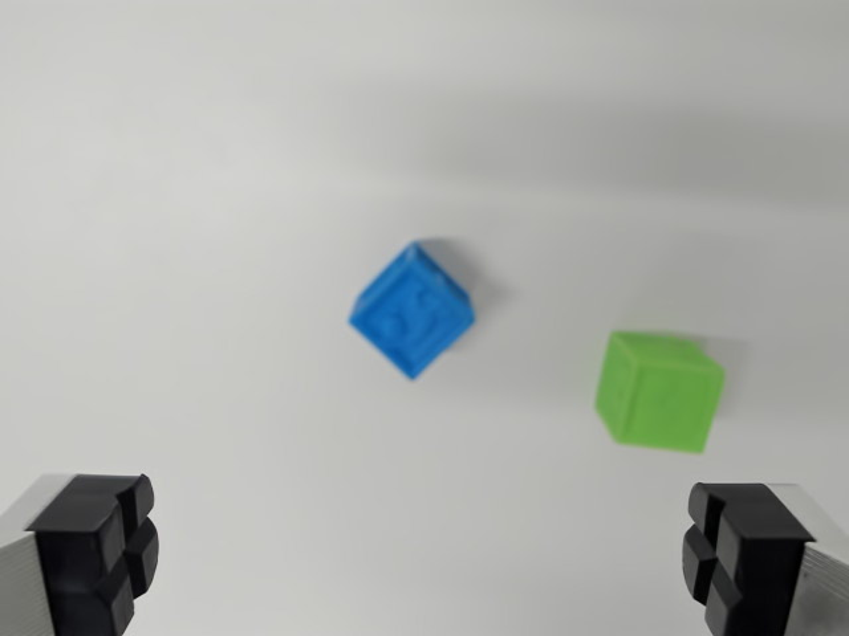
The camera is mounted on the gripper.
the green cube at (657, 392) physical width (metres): 0.076
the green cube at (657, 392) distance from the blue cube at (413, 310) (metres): 0.154
